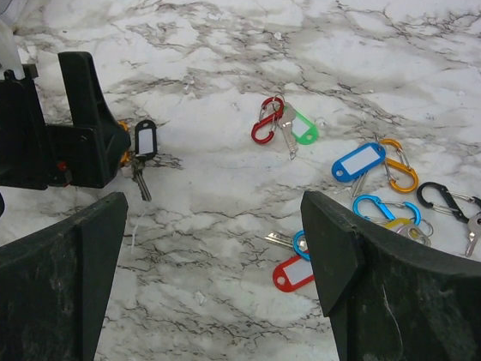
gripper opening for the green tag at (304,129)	3 centimetres
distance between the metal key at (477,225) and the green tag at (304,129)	16 centimetres
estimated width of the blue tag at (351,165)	2 centimetres
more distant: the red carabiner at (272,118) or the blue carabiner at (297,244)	the red carabiner
